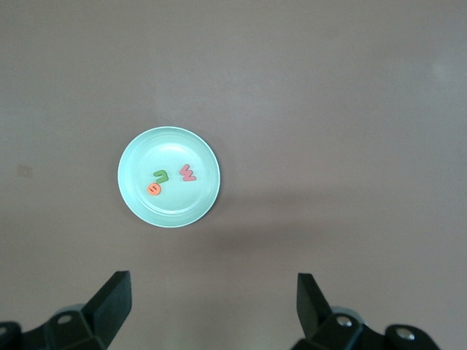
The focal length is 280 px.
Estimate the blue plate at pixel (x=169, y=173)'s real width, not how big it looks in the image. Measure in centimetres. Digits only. 19.9
